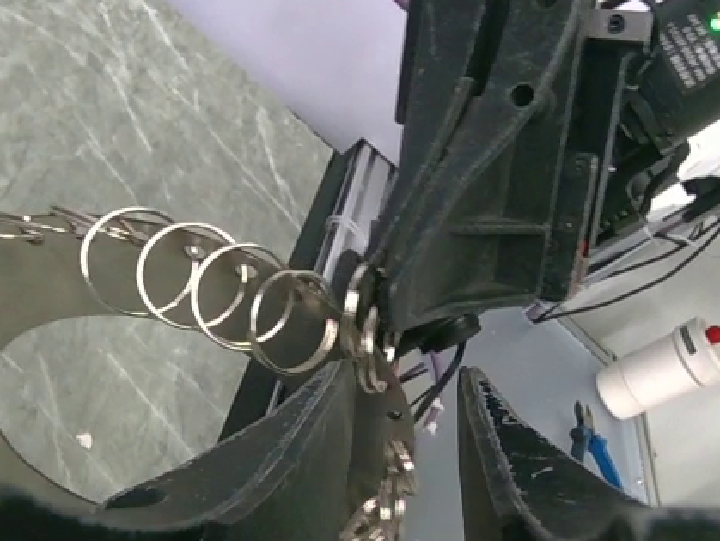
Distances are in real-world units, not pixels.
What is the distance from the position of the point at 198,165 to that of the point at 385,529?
44.6cm

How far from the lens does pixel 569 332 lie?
2.971 feet

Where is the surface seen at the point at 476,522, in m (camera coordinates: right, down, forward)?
(0.012, 0.027, 0.069)

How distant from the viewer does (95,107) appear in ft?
1.735

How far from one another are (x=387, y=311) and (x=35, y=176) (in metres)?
0.376

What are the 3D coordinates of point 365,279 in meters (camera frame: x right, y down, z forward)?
(0.002, 0.002, 0.158)

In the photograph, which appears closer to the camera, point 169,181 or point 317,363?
point 317,363

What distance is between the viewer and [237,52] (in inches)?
28.98

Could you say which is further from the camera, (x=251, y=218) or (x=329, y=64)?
(x=329, y=64)

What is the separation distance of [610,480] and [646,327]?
1.025 feet

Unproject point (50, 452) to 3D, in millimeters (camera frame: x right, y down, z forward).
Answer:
(-164, 97, 371)

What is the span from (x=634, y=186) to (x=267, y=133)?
16.43 inches

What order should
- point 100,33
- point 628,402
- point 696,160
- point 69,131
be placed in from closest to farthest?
point 696,160, point 69,131, point 100,33, point 628,402

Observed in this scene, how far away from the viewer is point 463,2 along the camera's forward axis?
205mm

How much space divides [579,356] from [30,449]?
70.6 cm

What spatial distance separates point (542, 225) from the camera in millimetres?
208

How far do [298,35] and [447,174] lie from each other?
1.927ft

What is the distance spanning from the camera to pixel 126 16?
610 mm

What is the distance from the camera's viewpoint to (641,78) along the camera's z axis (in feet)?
0.875

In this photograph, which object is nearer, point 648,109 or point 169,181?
point 648,109

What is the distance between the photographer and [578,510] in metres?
0.069

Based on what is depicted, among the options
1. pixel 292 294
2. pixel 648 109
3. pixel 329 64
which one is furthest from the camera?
pixel 329 64

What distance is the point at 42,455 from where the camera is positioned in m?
0.368
